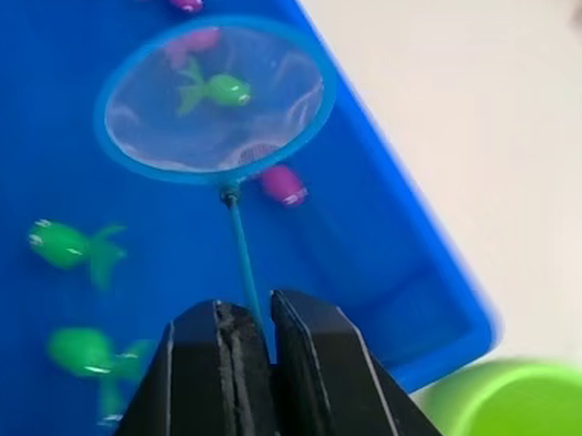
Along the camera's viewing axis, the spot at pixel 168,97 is 21.2 centimetres out.
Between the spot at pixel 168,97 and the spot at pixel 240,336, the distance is 15.2 centimetres.
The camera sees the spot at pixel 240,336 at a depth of 7.7 centimetres.
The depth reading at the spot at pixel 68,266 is 22.0 centimetres.
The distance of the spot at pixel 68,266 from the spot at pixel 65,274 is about 0.3 centimetres.
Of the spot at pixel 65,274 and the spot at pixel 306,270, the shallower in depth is the spot at pixel 65,274.
